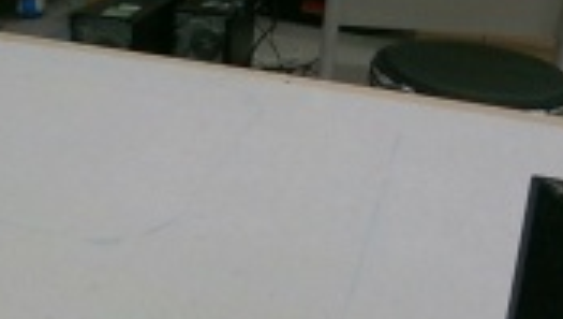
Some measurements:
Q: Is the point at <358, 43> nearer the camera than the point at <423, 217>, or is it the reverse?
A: The point at <423, 217>
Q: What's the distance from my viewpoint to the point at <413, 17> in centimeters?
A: 192.9 cm
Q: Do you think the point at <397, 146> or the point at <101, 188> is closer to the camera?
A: The point at <101, 188>
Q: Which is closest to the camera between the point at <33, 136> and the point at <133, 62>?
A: The point at <33, 136>
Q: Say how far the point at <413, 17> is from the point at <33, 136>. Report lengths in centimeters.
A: 169.9 cm
